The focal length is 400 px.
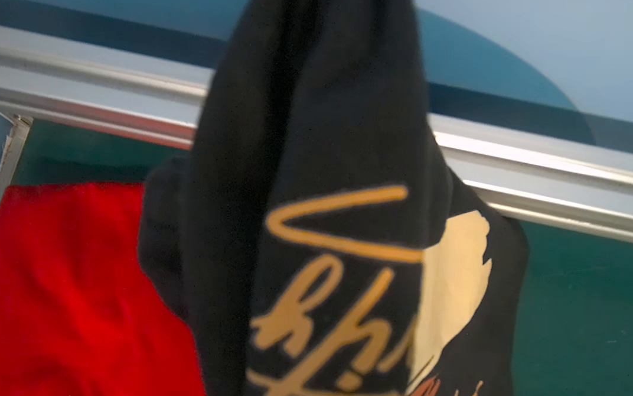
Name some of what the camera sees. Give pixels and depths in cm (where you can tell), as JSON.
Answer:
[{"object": "red t-shirt", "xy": [74, 364], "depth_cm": 21.6}, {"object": "black t-shirt", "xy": [344, 210]}]

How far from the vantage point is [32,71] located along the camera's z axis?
0.20 metres

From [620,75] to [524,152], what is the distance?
57 mm

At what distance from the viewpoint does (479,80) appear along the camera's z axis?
0.21 m

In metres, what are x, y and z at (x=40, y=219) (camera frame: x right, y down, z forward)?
(-0.160, 0.012, 0.231)

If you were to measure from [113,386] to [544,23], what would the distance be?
272 millimetres

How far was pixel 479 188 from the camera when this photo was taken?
192mm

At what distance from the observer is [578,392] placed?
0.24 metres

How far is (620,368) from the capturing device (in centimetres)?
24.5

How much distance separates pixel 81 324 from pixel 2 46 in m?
0.14

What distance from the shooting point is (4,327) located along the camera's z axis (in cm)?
20.7

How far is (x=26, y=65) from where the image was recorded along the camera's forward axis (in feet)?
0.66

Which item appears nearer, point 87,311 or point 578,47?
point 578,47

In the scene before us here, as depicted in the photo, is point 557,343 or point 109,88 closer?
point 109,88

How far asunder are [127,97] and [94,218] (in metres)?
0.08

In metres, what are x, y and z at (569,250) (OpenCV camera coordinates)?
(0.168, 0.033, 0.261)

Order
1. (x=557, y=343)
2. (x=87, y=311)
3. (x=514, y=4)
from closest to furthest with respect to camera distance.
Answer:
(x=514, y=4)
(x=87, y=311)
(x=557, y=343)

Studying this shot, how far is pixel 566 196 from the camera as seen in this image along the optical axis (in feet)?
0.62
